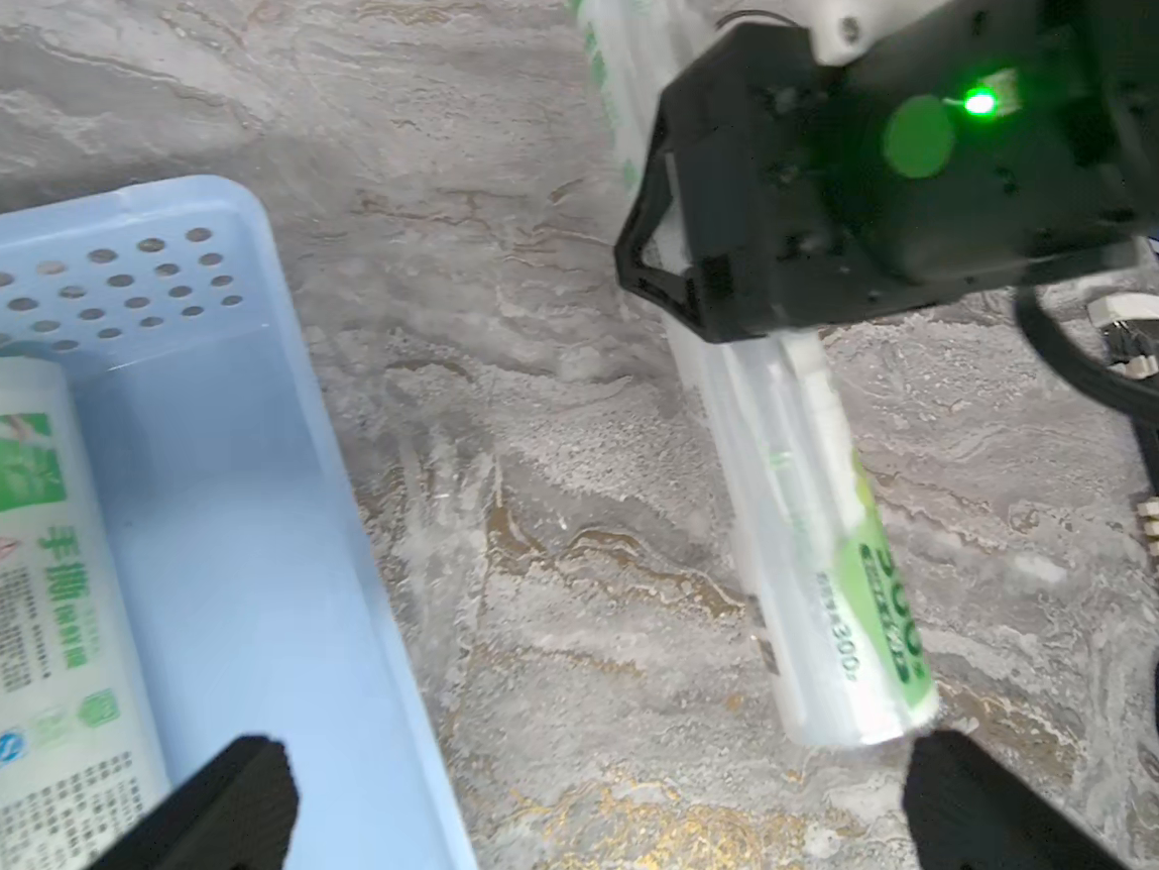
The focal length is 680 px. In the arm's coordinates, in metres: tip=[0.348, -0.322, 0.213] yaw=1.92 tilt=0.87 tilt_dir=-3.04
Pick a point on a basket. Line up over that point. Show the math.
Basket: pixel (266, 559)
Where the gripper would land: (468, 707)
Gap right in the picture ≈ -0.083 m
Gap up in the picture ≈ 0.053 m
Picture right, in the arm's axes = (cos(yaw), sin(yaw)) = (cos(1.92), sin(1.92)) = (-0.342, 0.940)
Picture up, in the arm's axes = (-sin(yaw), cos(yaw)) = (-0.940, -0.342)
Move = gap right × picture right + gap up × picture up = -0.083 × (-0.342, 0.940) + 0.053 × (-0.940, -0.342) = (-0.021, -0.096) m
Target = tip + move = (0.348, -0.322) + (-0.021, -0.096) = (0.327, -0.418) m
Length of the move = √((-0.021)² + (-0.096)²) = 0.098 m
Lined up already (within 0.02 m)? 0.098 ≥ 0.02, so no
